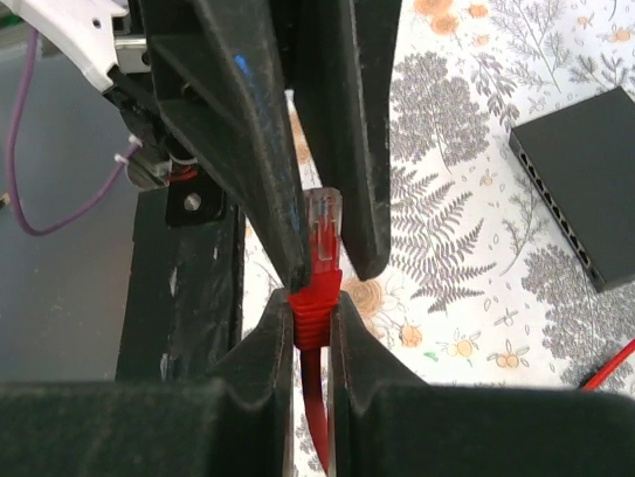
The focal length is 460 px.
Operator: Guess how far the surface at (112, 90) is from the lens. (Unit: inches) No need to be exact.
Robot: It's 16 in away.
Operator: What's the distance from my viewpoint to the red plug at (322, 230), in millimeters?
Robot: Somewhere near 116 mm.
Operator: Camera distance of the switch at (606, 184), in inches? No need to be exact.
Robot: Around 14 in.
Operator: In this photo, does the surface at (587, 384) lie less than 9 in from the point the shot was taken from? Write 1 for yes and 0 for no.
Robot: 0
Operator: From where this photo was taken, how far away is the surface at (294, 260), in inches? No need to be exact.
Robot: It's about 4 in away.
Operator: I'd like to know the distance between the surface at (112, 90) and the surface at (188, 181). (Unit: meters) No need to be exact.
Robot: Roughly 0.14 m in a straight line.
